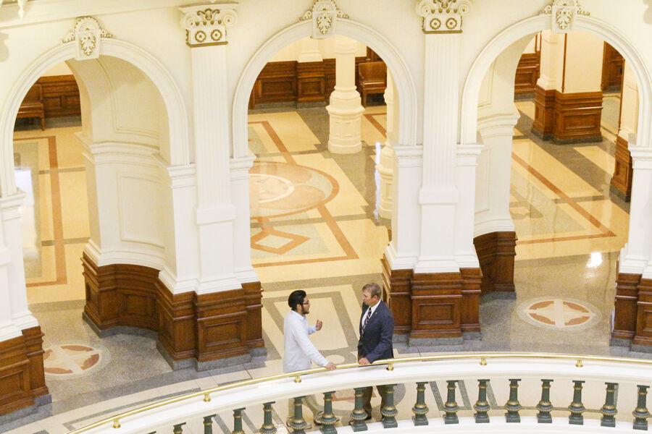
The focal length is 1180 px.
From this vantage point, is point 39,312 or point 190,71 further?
point 39,312

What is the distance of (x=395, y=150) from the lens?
11.0 m

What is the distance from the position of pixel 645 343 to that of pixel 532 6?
132 inches

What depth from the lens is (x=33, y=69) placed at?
31.4 ft

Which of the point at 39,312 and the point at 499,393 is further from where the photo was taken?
the point at 39,312

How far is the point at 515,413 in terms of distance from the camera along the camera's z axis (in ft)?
30.8

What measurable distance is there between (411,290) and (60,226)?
17.7ft

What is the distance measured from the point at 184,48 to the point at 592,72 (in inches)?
372

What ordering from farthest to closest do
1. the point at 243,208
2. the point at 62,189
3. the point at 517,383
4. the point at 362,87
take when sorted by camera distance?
the point at 362,87 > the point at 62,189 > the point at 243,208 > the point at 517,383

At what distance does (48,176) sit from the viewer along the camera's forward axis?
16.6 metres

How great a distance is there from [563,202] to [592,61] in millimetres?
3508

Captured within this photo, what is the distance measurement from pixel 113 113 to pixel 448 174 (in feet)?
10.5

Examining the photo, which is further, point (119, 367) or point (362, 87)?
point (362, 87)

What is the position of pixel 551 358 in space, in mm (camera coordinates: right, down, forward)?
(1733, 1088, 9055)

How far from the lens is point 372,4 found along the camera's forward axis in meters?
10.5

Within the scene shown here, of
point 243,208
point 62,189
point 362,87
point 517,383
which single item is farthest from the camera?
point 362,87

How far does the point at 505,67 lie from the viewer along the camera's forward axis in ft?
39.1

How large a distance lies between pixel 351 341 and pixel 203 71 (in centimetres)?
306

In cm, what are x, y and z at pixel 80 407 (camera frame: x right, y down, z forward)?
(-214, 166, 1027)

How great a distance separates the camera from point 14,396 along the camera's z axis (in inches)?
394

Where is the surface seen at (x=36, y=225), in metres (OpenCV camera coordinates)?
(-3.63, 0.10, 14.79)

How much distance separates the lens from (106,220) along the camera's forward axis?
450 inches

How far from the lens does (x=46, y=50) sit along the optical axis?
377 inches
